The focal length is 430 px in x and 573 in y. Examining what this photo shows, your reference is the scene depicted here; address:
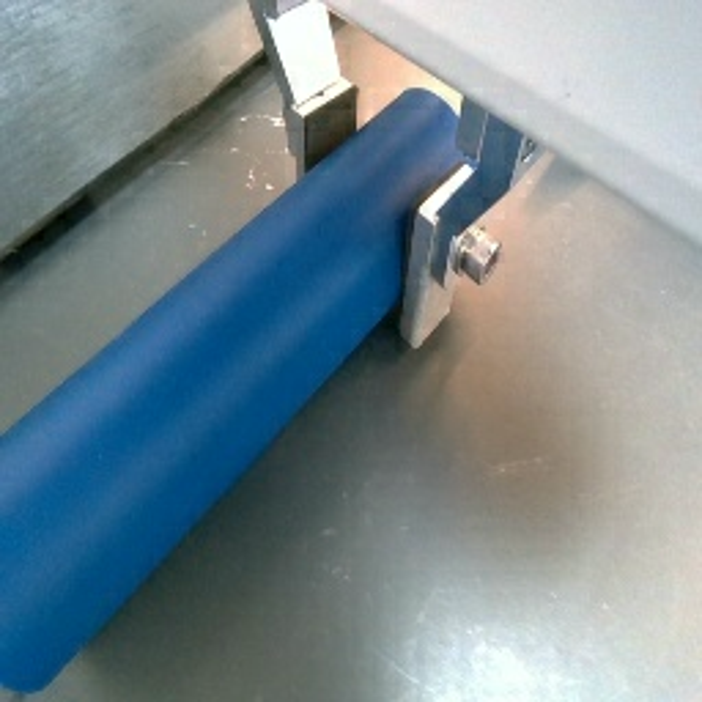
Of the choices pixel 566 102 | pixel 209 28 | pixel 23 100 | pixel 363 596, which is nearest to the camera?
pixel 566 102

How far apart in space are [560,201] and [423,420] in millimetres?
99

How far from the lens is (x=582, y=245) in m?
0.166

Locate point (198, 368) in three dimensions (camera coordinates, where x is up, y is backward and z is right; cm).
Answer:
(-0.3, -10.2, -3.4)

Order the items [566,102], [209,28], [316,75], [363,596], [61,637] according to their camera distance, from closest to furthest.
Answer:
[566,102] → [61,637] → [363,596] → [316,75] → [209,28]

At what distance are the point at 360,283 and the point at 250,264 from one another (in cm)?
3.1

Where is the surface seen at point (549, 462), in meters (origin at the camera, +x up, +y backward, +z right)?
(-0.024, -0.129, 0.062)

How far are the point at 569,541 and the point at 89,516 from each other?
0.121 metres

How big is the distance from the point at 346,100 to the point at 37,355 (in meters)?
0.126

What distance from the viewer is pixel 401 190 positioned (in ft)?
0.425

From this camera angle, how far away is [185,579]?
116 millimetres

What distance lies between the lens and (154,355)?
0.101 meters

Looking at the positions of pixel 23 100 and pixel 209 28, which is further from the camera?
pixel 209 28

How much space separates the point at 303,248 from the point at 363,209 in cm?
2.1

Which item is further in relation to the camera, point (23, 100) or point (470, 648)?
point (23, 100)

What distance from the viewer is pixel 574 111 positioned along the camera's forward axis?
2.44 inches

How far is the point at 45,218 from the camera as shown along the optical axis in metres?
0.169

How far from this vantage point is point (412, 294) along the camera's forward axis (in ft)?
0.434

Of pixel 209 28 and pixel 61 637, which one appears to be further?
pixel 209 28

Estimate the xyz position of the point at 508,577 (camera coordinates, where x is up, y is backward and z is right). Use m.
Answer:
(-0.045, -0.115, 0.045)

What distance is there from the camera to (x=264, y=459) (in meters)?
0.131

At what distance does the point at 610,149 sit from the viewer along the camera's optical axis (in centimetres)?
6.0

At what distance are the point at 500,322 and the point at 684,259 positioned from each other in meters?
0.077
